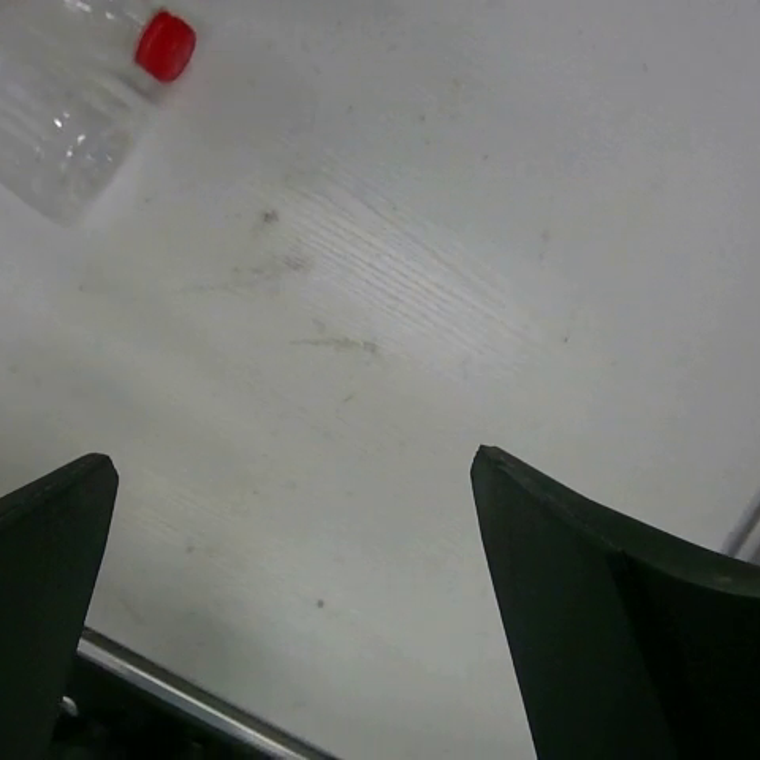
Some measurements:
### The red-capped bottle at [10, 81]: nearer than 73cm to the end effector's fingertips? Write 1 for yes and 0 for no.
1

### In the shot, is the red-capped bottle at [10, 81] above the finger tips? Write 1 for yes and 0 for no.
1

